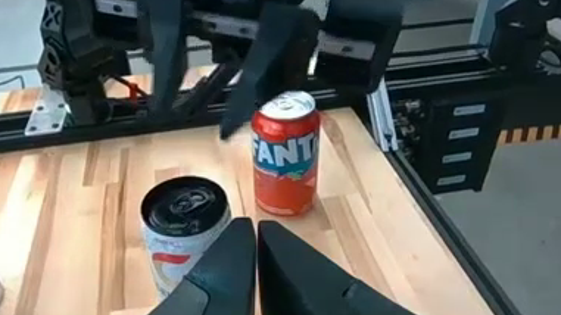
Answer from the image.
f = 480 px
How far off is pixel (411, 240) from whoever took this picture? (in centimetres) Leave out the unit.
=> 48.4
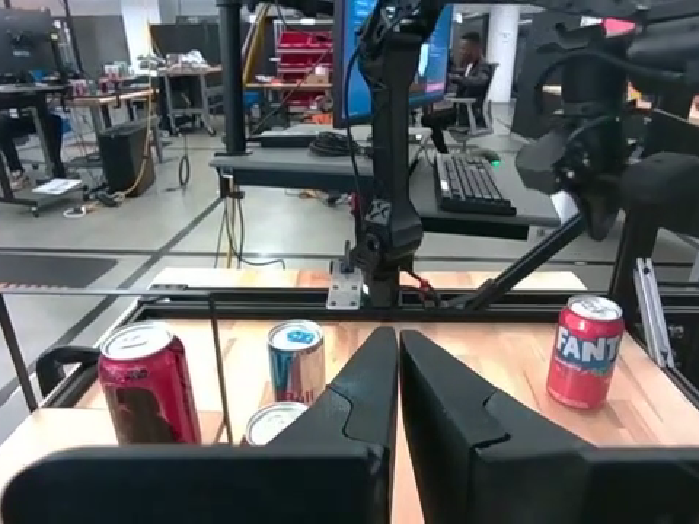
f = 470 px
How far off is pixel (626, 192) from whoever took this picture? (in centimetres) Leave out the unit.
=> 41.8
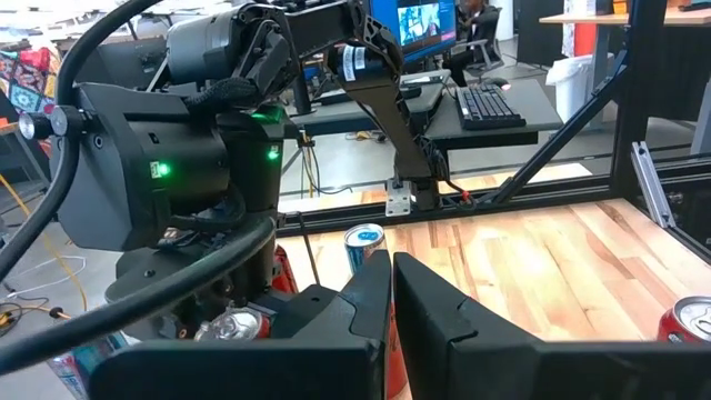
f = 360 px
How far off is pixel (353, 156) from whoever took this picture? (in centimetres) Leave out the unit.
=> 363.0
